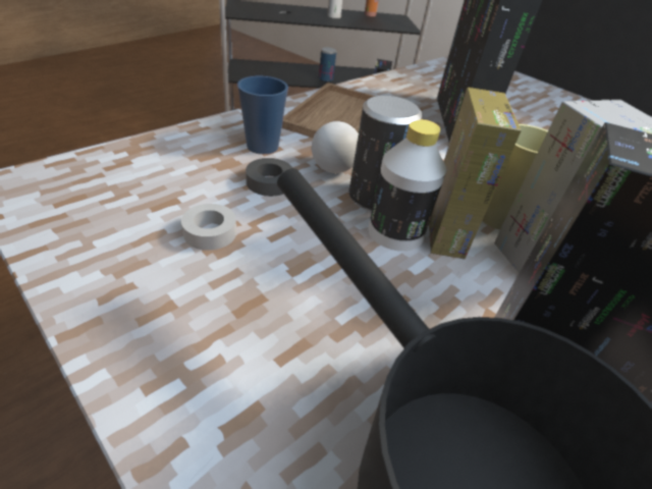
From the camera, how far is the can located at [376, 141]?
It's about 46.9 cm away.
what depth is the bottle located at [408, 188] at
42.7 cm or so.
Please compute the straight-line distance between the can located at [376, 141] and the bottle located at [408, 188].
Around 7.6 cm.
Verify: pixel [384, 104] has smaller depth from the camera than pixel [355, 411].
no
Pixel [255, 150] from pixel [84, 167], distance?
Just about 21.5 cm.
Tell me which of pixel [255, 150] and pixel [595, 275] sits nearer to the lens.
That's pixel [595, 275].
what is distance between pixel [355, 411] and pixel [594, 478]
That's roughly 16.8 cm.
